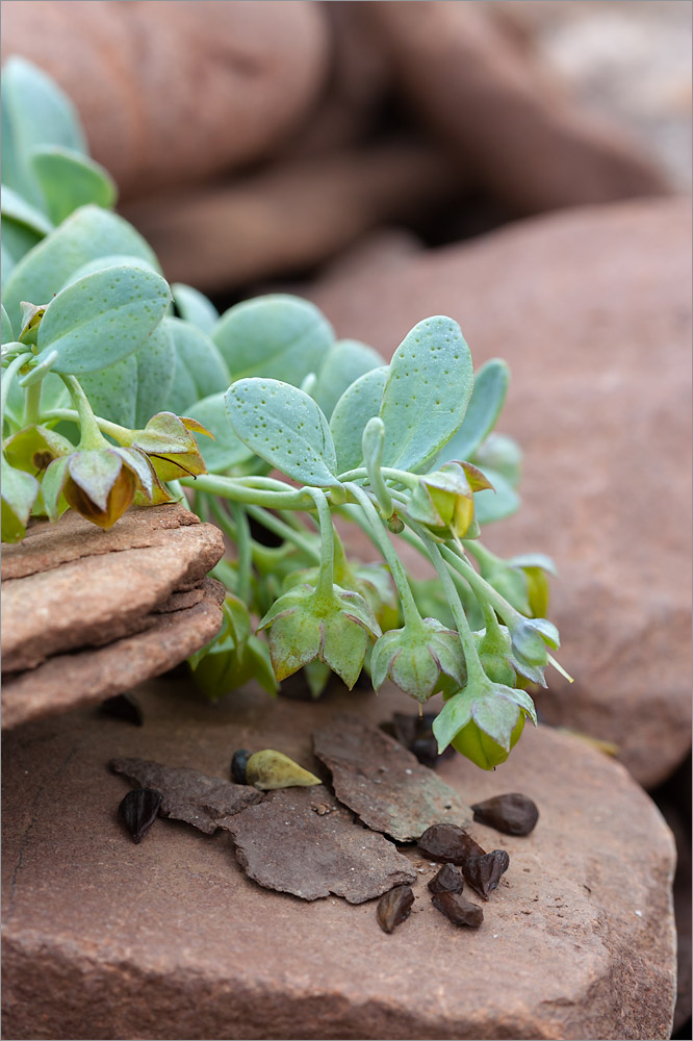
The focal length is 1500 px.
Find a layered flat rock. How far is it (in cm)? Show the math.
Location: (314, 847)
Edge pixels: (227, 822), (414, 879)
Size in the image = √((414 − 227)² + (879 − 822)²) = 195 px
Real size ≈ 1.6 cm
Depth = focal length × real size / size in the image = 1500 × 1.6 / 195 = 12.3 cm
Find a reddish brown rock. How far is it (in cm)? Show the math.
Location: (384, 780)
Edge pixels: (317, 730), (463, 823)
Size in the image = √((463 − 317)² + (823 − 730)²) = 173 px
Real size ≈ 1.5 cm
Depth = focal length × real size / size in the image = 1500 × 1.5 / 173 = 13.0 cm
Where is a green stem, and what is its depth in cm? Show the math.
Location: (457, 613)
Edge pixels: (421, 531), (483, 683)
Size in the image = √((483 − 421)² + (683 − 531)²) = 164 px
Real size ≈ 1.3 cm
Depth = focal length × real size / size in the image = 1500 × 1.3 / 164 = 11.9 cm
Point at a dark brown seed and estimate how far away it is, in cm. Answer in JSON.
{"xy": [508, 813], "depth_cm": 13.3}
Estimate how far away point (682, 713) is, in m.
0.165
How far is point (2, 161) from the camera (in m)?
0.177
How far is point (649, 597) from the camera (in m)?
0.174
